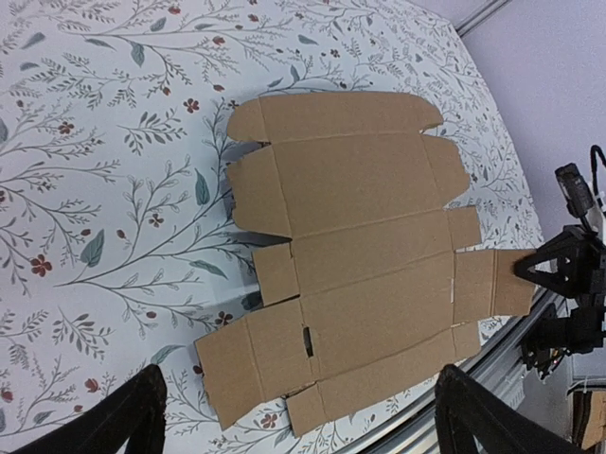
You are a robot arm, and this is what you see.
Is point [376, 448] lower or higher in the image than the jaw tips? lower
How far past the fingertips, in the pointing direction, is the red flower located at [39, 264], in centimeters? roughly 10.6 centimeters
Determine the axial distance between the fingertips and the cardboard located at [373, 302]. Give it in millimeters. roughly 174 millimeters
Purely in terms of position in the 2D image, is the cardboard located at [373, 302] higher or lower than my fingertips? higher
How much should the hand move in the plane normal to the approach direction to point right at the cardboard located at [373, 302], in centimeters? right by 6.8 centimeters and down by 10.5 centimeters
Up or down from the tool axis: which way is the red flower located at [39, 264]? down
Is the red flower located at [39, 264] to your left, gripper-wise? yes
